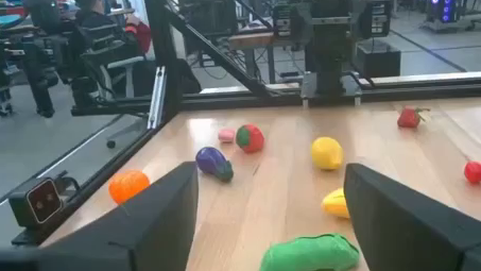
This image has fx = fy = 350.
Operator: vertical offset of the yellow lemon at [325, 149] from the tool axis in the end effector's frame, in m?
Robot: 0.141 m down
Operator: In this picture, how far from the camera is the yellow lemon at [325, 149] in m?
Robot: 0.470 m
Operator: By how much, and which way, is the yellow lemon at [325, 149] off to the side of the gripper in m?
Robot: 0.102 m right
